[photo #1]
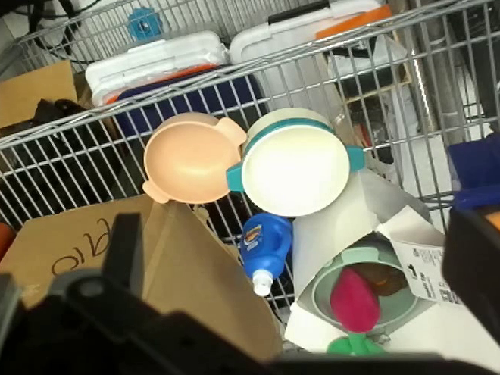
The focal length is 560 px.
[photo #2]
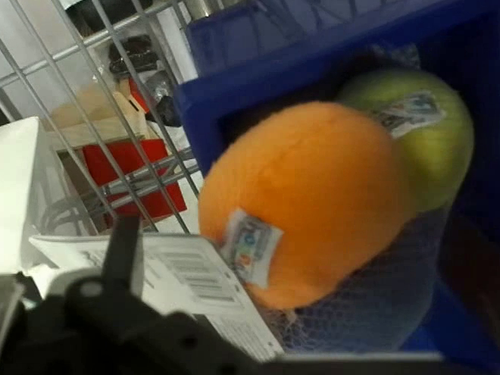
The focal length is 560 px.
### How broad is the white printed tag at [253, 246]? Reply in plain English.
1.6 cm

